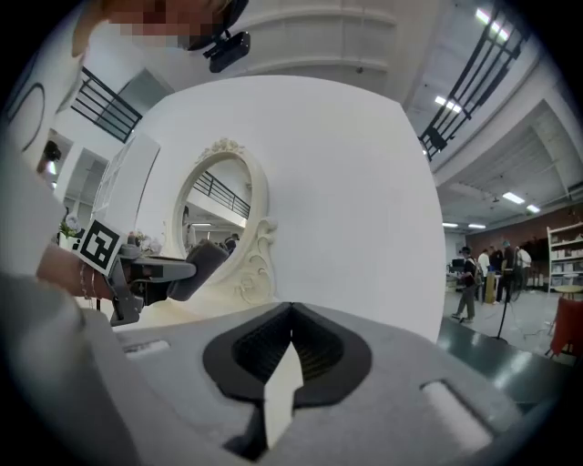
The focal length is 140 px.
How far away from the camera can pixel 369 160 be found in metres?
0.51

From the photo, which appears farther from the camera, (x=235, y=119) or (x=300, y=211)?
(x=235, y=119)

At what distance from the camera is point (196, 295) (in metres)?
0.50

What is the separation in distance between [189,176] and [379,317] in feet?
3.57

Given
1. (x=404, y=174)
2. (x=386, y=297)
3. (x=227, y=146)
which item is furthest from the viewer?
(x=227, y=146)

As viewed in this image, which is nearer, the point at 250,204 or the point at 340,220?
the point at 340,220

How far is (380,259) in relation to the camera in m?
0.44

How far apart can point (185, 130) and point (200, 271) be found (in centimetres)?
128.3

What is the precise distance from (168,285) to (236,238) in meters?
0.39

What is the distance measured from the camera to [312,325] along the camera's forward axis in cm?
7.7

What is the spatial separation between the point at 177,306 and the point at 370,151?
3.761 ft

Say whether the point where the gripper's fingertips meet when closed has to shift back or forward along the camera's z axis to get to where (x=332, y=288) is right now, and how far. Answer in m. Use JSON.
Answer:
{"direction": "forward", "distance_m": 0.348}

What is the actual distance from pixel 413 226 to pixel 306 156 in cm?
53.0

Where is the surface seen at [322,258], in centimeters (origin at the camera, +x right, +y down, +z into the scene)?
(10.5, 8.9, 47.8)

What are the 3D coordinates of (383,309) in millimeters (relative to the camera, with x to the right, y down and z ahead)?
(327, 275, 408)

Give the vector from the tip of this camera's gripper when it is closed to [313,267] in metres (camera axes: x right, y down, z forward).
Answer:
(0.083, 0.065, 0.372)

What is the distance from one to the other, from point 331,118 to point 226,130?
2.005ft

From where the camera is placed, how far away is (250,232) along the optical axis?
0.49m

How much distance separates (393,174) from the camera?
0.49 m

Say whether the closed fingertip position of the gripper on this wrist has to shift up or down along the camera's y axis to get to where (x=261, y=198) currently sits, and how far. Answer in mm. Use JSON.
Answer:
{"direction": "up", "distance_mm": 188}

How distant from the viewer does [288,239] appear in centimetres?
51.1

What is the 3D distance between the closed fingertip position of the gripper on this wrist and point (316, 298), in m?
0.41

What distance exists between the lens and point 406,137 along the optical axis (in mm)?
507

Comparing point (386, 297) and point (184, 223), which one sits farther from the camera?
point (184, 223)

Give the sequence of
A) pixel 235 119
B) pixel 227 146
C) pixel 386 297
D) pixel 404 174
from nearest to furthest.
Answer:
1. pixel 386 297
2. pixel 404 174
3. pixel 227 146
4. pixel 235 119

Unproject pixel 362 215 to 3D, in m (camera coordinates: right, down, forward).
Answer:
(0.260, -0.070, 0.480)

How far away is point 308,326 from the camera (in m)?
0.08
